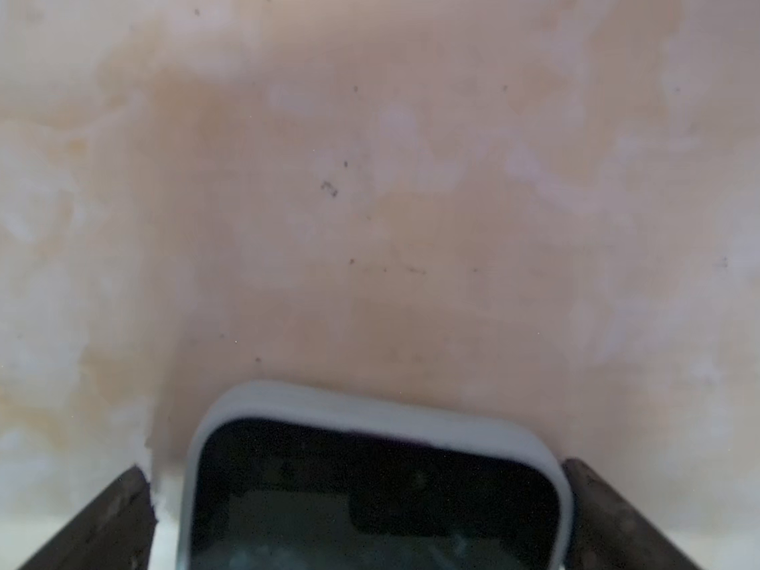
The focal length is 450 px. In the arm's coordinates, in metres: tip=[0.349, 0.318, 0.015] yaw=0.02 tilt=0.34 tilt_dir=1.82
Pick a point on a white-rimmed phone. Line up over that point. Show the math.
White-rimmed phone: at (375, 522)
Going straight down, the gripper lands at: (345, 487)
Offset right in the image ≈ 0.006 m
Offset up in the image ≈ -0.002 m
Image right, in the arm's axes = (cos(yaw), sin(yaw)) = (cos(0.02), sin(0.02)) = (1.000, 0.020)
Image up, in the arm's axes = (-sin(yaw), cos(yaw)) = (-0.020, 1.000)
Move = offset right * image right + offset up * image up = 0.006 * (1.000, 0.020) + (-0.002) * (-0.020, 1.000) = (0.006, -0.002) m
New position = tip + move = (0.349, 0.318) + (0.006, -0.002) = (0.355, 0.316) m
Length of the move = sqrt(0.006^2 + (-0.002)^2) = 0.006 m
Lined up to begin with (within 0.02 m)? 0.006 < 0.02, so yes
